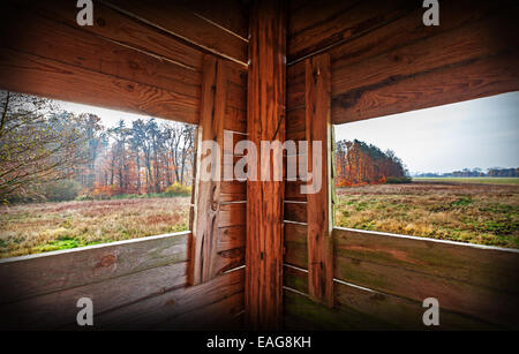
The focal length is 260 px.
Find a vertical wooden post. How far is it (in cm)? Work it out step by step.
Position in the image: (324, 194)
Edge pixels: (317, 55), (326, 304)
Apparent size = √((326 - 317)² + (304 - 55)²) = 249 px
True size ≈ 95.0 cm
Depth = focal length × true size / apparent size = 260 × 95.0 / 249 = 99.2 cm
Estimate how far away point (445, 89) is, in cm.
79.0
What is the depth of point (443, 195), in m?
0.816
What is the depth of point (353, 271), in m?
0.926
